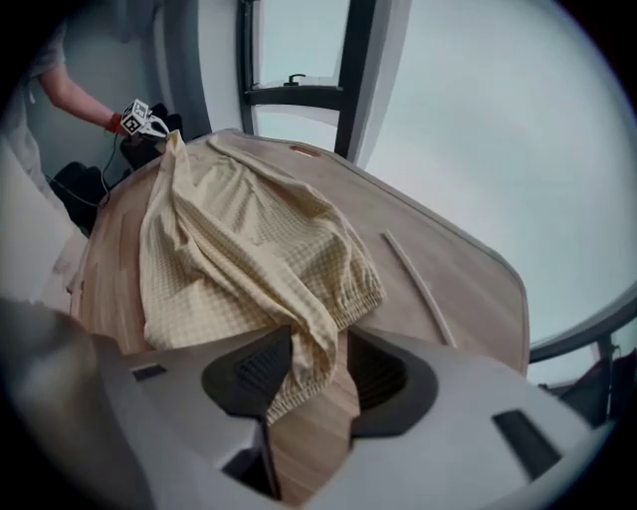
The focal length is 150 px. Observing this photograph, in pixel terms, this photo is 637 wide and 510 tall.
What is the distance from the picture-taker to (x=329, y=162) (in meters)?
0.35

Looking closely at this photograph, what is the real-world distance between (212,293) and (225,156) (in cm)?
42.1

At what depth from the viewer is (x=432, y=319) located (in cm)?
14.4

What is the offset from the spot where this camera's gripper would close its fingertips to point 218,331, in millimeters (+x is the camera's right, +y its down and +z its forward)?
(-81, 17, 2)

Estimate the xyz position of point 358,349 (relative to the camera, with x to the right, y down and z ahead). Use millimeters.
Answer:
(27, 63, 86)

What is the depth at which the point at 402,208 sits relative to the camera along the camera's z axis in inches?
10.26

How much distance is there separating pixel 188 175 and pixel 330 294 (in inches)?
16.69

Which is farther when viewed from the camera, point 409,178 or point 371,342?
point 409,178

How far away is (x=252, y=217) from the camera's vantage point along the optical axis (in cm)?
20.4

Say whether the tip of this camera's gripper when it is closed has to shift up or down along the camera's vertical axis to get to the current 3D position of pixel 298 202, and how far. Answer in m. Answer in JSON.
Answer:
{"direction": "up", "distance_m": 0.131}

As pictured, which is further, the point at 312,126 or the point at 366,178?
the point at 312,126

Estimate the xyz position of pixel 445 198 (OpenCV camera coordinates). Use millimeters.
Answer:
(529, -224, 492)

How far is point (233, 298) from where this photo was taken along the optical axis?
12.0cm

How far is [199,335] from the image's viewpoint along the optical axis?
104mm

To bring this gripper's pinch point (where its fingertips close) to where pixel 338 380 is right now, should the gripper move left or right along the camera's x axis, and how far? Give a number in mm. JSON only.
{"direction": "right", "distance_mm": 26}

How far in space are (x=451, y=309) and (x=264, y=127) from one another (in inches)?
55.41

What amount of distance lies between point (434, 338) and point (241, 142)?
721mm

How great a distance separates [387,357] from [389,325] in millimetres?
93

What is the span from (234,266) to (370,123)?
745 mm

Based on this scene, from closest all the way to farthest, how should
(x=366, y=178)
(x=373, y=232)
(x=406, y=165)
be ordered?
(x=373, y=232) < (x=366, y=178) < (x=406, y=165)

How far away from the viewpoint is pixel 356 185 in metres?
0.29

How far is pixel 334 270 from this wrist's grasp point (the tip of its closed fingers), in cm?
4.9

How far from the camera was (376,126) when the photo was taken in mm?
500

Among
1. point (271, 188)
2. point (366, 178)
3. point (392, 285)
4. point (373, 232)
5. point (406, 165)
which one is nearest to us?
point (392, 285)

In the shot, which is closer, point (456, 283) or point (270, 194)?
point (456, 283)

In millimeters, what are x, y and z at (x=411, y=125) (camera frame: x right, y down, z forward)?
(357, -488, 412)

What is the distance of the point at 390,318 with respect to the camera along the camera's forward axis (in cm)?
14.5
